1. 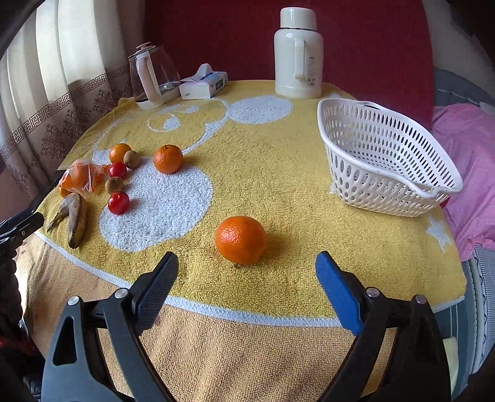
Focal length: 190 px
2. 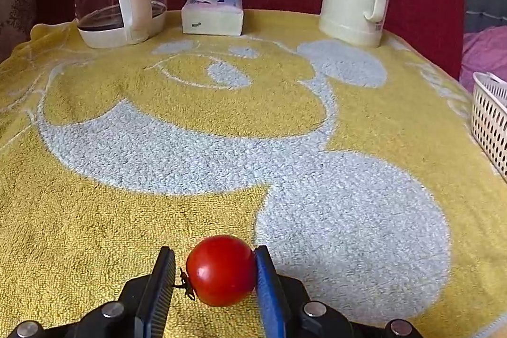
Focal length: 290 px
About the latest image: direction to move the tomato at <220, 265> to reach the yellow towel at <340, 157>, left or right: right
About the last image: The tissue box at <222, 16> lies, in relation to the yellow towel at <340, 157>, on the left side of it in the image.
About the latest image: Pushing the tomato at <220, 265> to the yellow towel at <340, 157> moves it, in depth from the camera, farther
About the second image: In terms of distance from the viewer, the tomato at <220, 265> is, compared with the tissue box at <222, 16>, closer.
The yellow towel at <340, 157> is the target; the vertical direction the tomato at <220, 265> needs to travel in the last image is up.
